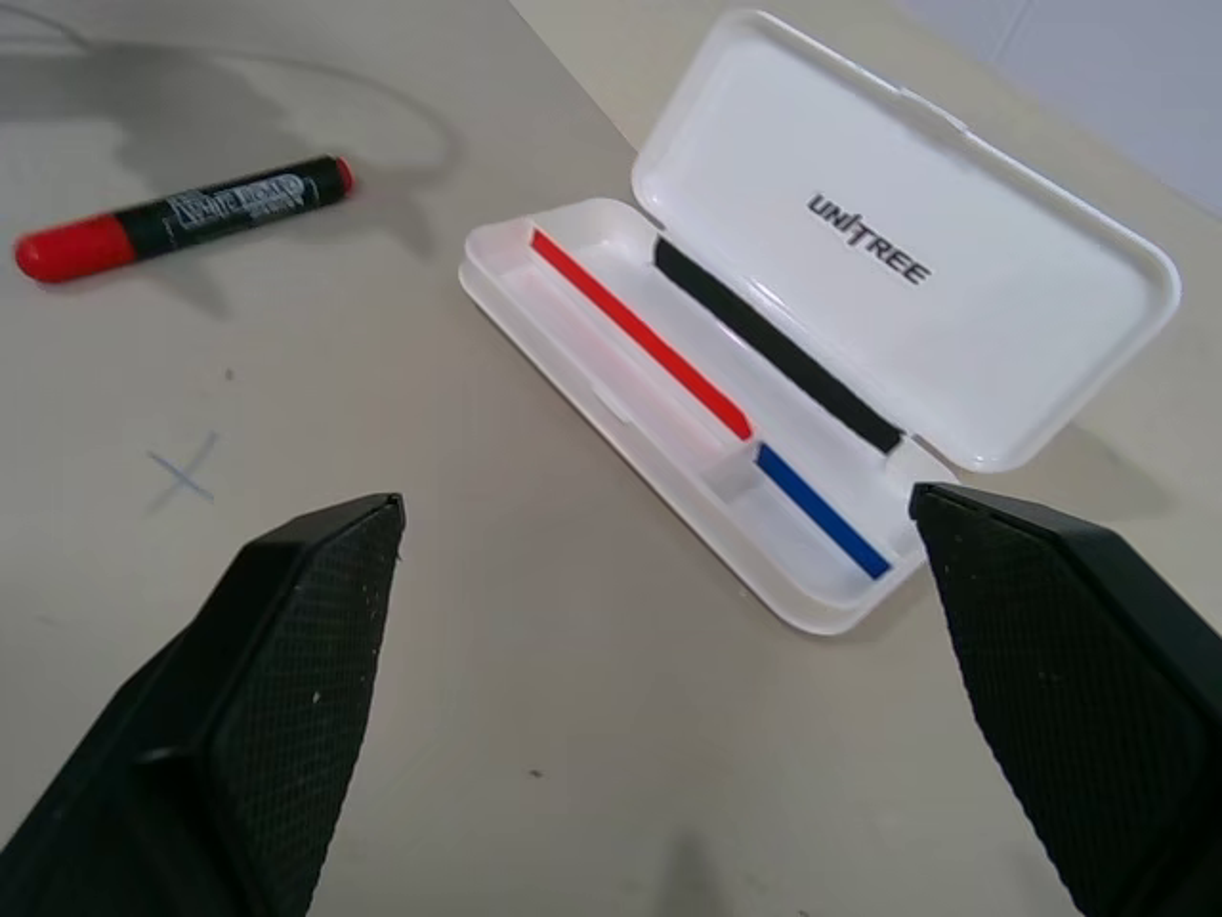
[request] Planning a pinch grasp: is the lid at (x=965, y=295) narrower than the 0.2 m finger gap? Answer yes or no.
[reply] Yes.
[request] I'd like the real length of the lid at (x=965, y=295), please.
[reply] Roughly 0.205 m at its longest.
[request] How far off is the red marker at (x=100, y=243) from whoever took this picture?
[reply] 0.274 m.
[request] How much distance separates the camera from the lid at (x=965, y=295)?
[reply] 0.272 m.
